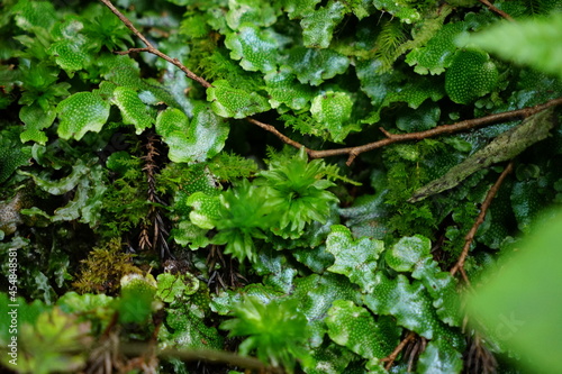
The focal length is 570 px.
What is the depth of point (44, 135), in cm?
13.8
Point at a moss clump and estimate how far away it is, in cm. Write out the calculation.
Position in the image: (105, 268)
Edges: (78, 291), (127, 253)
Span in pixels = sqrt((127 - 78)^2 + (291 - 253)^2) = 62 px
Actual span ≈ 1.4 cm
Depth = focal length * actual span / span in pixels = 570 * 1.4 / 62 = 12.9 cm
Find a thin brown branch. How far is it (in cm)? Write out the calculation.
Position in the image: (479, 221)
Edges: (454, 274), (511, 161)
Span in pixels = sqrt((511 - 454)^2 + (274 - 161)^2) = 127 px
Actual span ≈ 2.8 cm
Depth = focal length * actual span / span in pixels = 570 * 2.8 / 127 = 12.6 cm
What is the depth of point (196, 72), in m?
0.150
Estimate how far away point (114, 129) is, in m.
0.142
